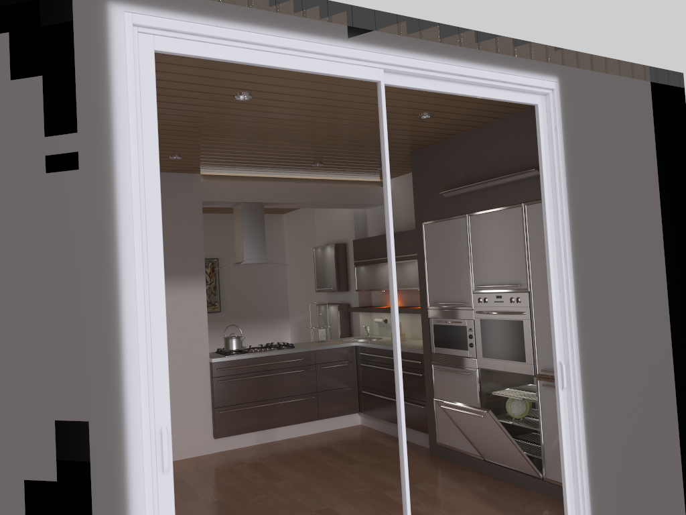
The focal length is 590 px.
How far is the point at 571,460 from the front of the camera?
325cm

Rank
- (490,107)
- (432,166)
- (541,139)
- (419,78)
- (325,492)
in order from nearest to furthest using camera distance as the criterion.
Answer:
1. (419,78)
2. (541,139)
3. (490,107)
4. (325,492)
5. (432,166)

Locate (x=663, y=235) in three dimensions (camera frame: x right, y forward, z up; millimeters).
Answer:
(1988, 3684, 135)

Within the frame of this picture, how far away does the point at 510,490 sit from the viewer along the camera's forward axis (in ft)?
14.0

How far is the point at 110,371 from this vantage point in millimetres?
2085

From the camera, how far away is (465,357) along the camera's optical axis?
484cm

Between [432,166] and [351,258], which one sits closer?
[432,166]

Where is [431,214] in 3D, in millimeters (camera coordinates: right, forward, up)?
(769, 5149, 369)

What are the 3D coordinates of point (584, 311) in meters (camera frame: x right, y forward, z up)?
(1.34, 3.29, -0.30)

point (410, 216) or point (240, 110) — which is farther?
point (410, 216)

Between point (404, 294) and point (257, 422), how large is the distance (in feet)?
6.83

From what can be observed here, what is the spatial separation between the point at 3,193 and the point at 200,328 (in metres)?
3.86

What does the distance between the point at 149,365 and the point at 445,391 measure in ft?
11.1

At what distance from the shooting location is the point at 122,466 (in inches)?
82.0

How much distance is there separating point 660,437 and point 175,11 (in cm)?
348

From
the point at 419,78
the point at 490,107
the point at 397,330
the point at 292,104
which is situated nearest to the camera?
the point at 397,330

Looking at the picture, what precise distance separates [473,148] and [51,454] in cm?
367

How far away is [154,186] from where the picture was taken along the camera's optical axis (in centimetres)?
223

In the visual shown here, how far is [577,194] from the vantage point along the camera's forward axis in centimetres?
332

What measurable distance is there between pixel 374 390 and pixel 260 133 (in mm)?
3002

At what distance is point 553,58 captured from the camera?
330 centimetres

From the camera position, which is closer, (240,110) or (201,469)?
(240,110)

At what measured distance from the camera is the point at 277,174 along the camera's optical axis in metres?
6.09
